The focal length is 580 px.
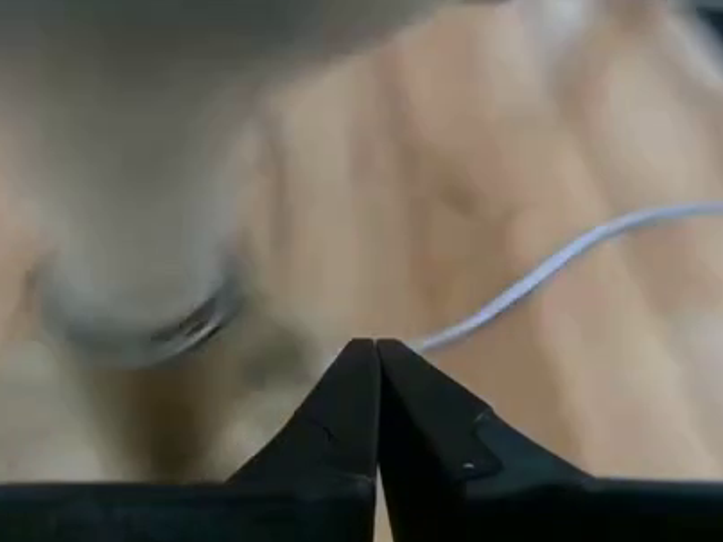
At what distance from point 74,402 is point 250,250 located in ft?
0.270

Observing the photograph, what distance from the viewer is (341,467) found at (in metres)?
0.061

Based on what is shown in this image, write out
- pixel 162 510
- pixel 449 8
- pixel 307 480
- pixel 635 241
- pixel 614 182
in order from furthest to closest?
pixel 449 8
pixel 614 182
pixel 635 241
pixel 307 480
pixel 162 510

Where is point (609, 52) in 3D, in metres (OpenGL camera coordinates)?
(0.156, 0.138, -0.375)

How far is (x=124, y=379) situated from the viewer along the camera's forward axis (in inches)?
7.08

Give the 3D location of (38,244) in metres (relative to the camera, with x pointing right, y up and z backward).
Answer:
(-0.117, 0.009, -0.203)

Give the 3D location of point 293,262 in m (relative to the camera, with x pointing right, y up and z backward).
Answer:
(-0.027, 0.003, -0.222)

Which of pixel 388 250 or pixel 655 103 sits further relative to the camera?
pixel 655 103

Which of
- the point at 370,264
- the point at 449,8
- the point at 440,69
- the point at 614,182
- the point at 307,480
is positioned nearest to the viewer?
the point at 307,480

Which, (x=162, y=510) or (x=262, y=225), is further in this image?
(x=262, y=225)

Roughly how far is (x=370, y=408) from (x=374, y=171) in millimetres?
197

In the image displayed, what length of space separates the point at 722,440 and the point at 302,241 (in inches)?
6.67

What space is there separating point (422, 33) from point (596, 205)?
0.148 meters

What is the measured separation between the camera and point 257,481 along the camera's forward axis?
5.6 centimetres

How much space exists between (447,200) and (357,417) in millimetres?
198

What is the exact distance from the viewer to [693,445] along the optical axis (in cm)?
21.0

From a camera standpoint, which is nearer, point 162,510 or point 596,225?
point 162,510

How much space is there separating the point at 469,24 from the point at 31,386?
0.316m

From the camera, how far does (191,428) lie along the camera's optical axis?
175 mm

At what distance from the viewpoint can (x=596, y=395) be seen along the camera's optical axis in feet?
0.703

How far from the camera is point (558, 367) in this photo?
0.219 metres

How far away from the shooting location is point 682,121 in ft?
1.121

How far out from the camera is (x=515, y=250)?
25.1 cm
